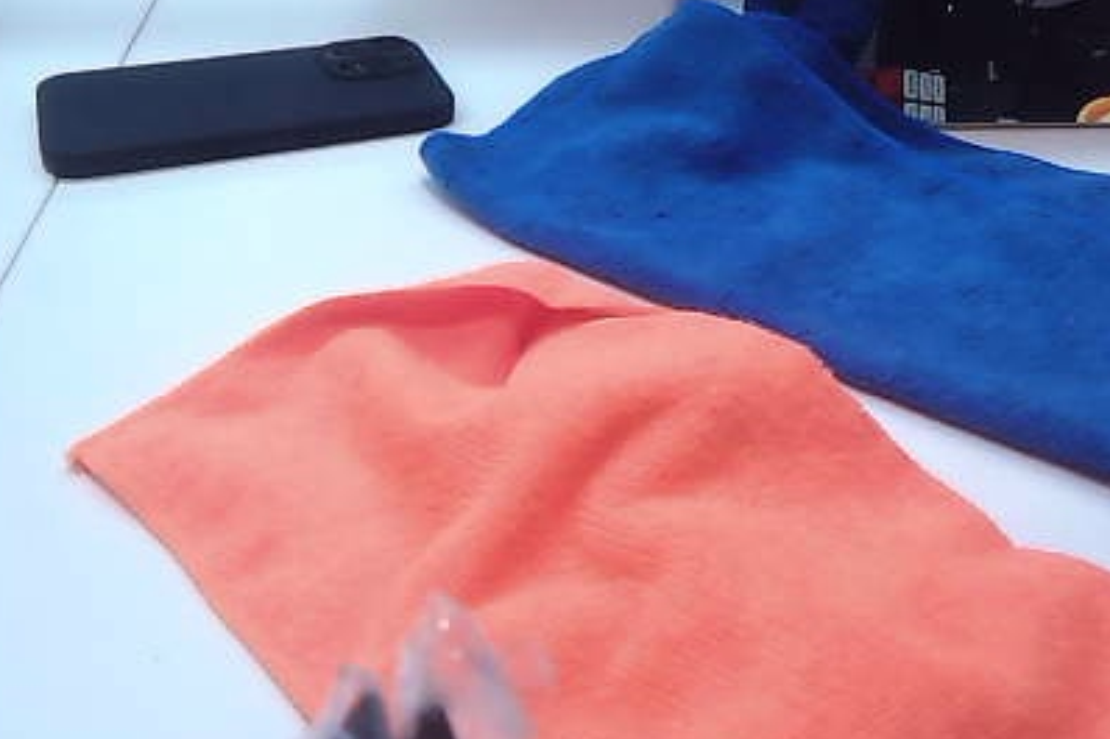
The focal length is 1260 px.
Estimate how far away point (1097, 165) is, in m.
0.489
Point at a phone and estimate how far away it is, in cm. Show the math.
Location: (107, 121)
Edge pixels: (40, 129), (441, 79)
Size in the image = sqrt((441 - 40)**2 + (129 - 79)**2) = 404 px
True size ~ 16.0 cm
Distance from the camera = focal length * true size / size in the image = 1260 * 16.0 / 404 = 49.9 cm
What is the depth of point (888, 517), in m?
0.300
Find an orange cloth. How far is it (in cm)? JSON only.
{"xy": [824, 698], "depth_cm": 25.3}
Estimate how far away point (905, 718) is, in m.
0.253
